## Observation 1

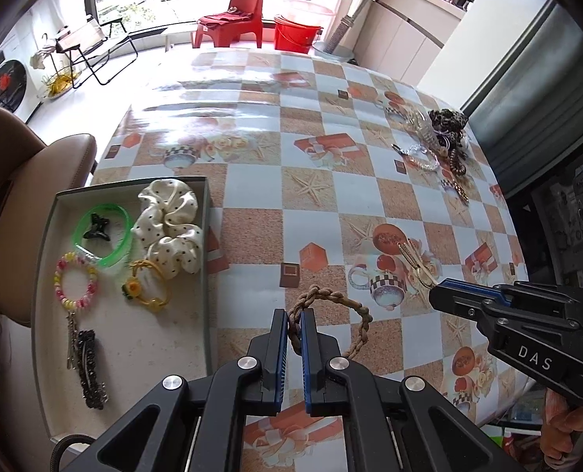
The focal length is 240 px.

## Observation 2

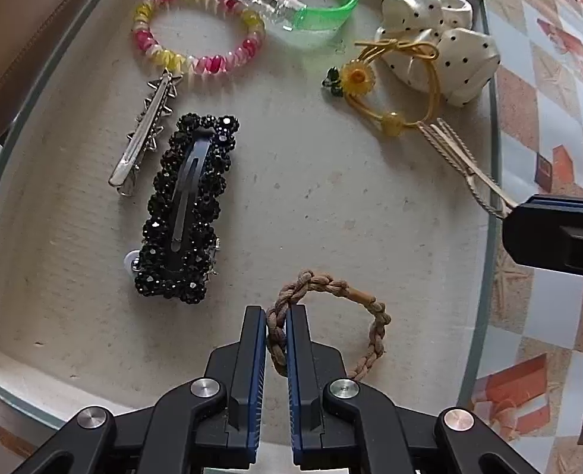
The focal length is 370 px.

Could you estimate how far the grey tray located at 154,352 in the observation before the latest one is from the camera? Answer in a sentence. The picture puts the grey tray located at 154,352 in the observation before the latest one at a depth of 18.1 centimeters.
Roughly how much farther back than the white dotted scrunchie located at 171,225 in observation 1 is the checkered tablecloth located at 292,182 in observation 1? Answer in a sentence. From the viewpoint, the checkered tablecloth located at 292,182 in observation 1 is farther than the white dotted scrunchie located at 171,225 in observation 1 by approximately 8.1 centimeters.
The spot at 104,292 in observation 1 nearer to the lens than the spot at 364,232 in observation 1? yes
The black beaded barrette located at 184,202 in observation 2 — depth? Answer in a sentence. In camera coordinates, the black beaded barrette located at 184,202 in observation 2 has a depth of 13.6 centimeters.
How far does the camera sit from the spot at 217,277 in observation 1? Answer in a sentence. The spot at 217,277 in observation 1 is at a depth of 22.7 centimeters.
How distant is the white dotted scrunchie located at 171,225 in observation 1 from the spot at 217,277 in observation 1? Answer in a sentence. The direct distance between the spot at 217,277 in observation 1 and the white dotted scrunchie located at 171,225 in observation 1 works out to 6.8 centimeters.
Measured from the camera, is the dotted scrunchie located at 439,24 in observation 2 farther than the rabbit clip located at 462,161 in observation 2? yes
